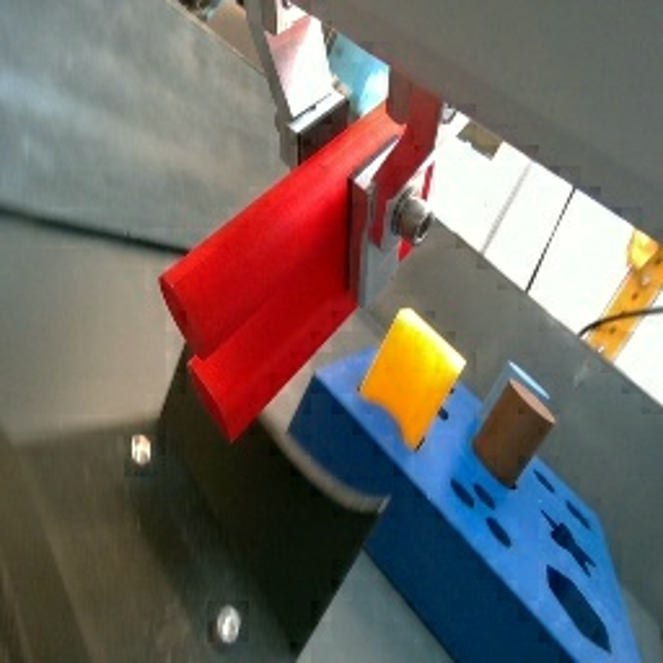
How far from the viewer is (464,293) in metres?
0.563

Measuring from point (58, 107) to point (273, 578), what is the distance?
12.28 inches

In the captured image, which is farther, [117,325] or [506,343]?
[506,343]

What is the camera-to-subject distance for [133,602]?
5.92 inches

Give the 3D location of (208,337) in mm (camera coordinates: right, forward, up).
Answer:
(-30, 104, -1)

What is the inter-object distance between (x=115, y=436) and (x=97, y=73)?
0.871ft

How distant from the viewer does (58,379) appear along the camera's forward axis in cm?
21.0

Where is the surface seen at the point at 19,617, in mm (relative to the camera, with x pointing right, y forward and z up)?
(-79, 104, -56)

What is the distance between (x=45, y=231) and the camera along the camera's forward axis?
0.960ft

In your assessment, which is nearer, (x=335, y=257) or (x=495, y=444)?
(x=335, y=257)

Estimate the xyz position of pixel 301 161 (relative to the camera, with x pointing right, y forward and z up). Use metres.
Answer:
(-0.007, 0.131, 0.041)

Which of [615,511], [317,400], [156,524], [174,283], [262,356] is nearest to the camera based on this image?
[174,283]

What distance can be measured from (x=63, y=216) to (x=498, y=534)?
0.355 meters

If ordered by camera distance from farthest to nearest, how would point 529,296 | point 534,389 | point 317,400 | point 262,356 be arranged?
point 529,296 → point 534,389 → point 317,400 → point 262,356

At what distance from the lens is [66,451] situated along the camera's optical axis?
177 millimetres

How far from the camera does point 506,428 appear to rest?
0.305 m

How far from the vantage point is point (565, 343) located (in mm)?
502

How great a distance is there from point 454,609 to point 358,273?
0.178 meters

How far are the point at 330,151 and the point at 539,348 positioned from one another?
0.478 metres

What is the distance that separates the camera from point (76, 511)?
0.162 metres

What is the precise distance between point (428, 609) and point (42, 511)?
0.202 m

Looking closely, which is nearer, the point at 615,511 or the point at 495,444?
the point at 495,444

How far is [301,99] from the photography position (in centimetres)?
12.8
